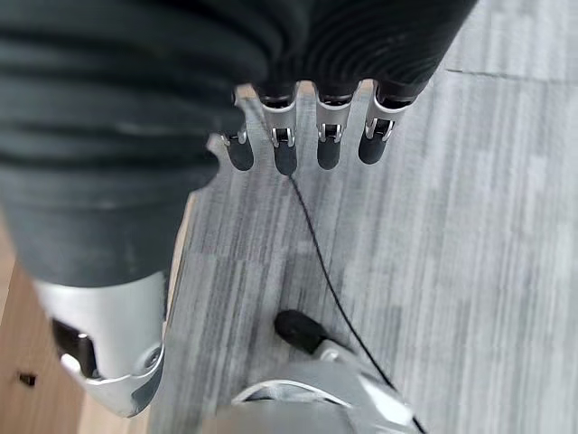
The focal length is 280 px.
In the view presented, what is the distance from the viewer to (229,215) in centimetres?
67.1

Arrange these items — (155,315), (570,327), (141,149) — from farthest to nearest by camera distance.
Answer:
(570,327), (155,315), (141,149)

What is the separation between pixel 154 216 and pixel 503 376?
75.5 centimetres

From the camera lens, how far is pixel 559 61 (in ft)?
2.03

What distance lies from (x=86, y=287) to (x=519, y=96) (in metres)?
0.86

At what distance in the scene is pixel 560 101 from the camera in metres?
0.61

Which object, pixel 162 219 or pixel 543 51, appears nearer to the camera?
pixel 162 219

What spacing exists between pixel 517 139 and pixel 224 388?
833mm

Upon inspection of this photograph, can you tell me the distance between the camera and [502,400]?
22.03 inches

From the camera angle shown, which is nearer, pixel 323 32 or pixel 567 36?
pixel 323 32

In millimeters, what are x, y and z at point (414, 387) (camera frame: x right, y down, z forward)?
(283, 320, 583)

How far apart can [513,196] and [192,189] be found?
746 millimetres

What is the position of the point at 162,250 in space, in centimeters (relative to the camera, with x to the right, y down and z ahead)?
(-2.9, 0.5, 7.4)

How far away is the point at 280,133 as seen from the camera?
0.16 meters

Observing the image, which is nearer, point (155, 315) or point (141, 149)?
point (141, 149)

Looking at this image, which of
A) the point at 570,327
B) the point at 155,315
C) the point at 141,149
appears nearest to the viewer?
the point at 141,149

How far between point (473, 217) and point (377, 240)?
0.670 feet

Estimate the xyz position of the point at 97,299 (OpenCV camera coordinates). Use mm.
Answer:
(-41, 16, 66)

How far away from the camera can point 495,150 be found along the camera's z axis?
2.017 ft

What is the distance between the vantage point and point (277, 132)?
159 millimetres

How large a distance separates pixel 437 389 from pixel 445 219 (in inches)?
13.72

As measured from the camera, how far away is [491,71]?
0.63 m

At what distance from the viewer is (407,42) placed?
0.225 ft
